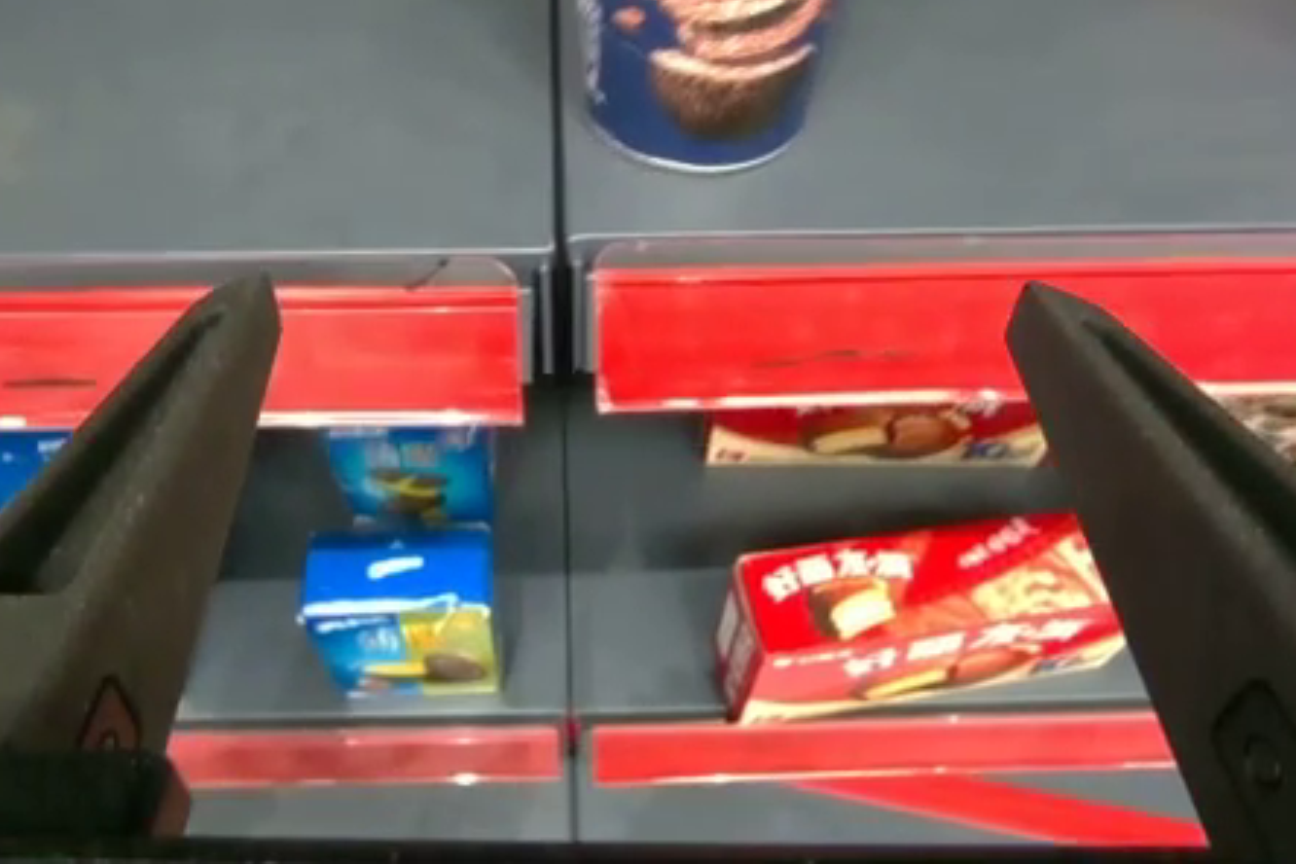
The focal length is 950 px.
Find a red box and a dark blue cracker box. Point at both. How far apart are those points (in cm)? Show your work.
Red box: pixel (874, 620), depth ~ 50.9 cm
Dark blue cracker box: pixel (395, 585), depth ~ 49.0 cm
Difference across the image ~ 25.5 cm
Depth difference = 50.9 - 49.0 = 1.9 cm
Distance = sqrt(difference across the image**2 + depth difference**2) = sqrt(25.5**2 + 1.9**2) = 25.6 cm
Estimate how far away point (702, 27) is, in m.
0.25
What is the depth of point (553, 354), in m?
0.28
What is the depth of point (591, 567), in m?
0.63
